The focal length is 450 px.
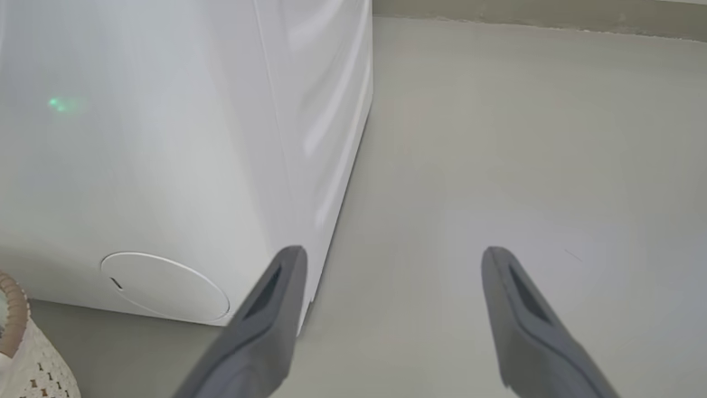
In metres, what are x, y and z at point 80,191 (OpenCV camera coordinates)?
(-0.175, -0.005, 0.294)

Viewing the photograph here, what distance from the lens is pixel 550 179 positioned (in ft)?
1.843

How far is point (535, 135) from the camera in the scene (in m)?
0.626

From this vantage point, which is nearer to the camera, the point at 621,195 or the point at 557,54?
the point at 621,195

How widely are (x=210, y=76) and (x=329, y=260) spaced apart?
1.011 feet

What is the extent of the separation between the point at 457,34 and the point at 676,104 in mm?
398

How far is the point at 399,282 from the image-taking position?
0.464 meters

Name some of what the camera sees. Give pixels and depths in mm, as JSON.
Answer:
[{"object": "washing machine", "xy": [73, 88], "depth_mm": 228}, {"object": "basket", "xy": [26, 396], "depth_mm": 305}]

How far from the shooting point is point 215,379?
0.221ft

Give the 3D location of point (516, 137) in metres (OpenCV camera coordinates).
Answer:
(0.233, -0.088, 0.625)

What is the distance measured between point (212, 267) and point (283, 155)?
102 millimetres

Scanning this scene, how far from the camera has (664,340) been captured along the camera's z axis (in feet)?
1.319

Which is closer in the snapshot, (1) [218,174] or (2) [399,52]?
(1) [218,174]

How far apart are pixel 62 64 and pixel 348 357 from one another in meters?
0.313

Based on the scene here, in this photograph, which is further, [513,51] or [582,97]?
[513,51]

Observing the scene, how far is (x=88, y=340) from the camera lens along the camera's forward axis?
430mm

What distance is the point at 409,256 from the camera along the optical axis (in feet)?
1.598

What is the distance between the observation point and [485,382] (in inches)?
15.22
